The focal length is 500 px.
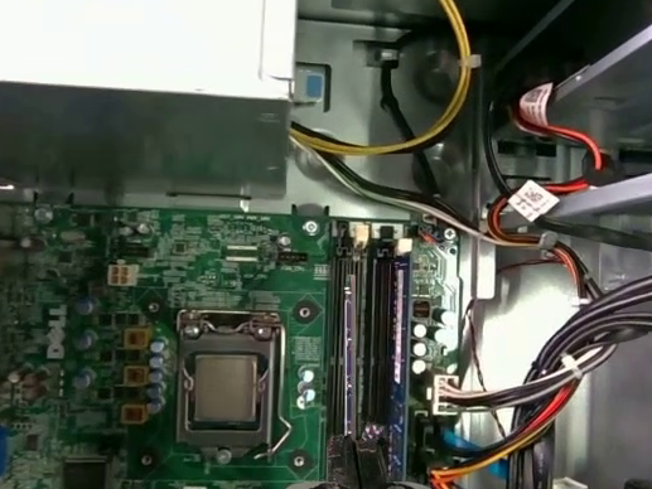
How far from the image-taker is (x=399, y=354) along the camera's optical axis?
236 millimetres

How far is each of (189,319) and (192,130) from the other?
126mm

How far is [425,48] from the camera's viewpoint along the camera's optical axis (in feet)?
0.918

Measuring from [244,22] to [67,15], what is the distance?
3.9cm

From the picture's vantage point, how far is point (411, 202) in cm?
25.8

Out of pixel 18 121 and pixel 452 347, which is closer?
pixel 18 121

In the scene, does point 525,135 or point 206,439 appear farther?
point 525,135

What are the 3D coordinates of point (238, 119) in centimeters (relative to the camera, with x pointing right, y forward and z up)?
(-2.3, 13.1, 3.3)

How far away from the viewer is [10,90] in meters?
0.116

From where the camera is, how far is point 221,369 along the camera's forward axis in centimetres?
24.2

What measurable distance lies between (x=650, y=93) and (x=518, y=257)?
0.347 feet

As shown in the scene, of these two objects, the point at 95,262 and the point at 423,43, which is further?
the point at 423,43

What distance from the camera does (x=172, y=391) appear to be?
0.799 ft

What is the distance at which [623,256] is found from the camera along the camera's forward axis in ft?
0.736

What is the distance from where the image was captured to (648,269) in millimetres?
221

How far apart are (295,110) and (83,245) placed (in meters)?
0.129

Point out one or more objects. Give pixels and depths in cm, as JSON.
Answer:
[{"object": "power supply", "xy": [112, 27], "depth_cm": 11.3}, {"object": "green motherboard", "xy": [86, 269], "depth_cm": 24.5}]

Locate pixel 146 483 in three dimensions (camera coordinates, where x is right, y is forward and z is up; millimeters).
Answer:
(-88, 240, -118)
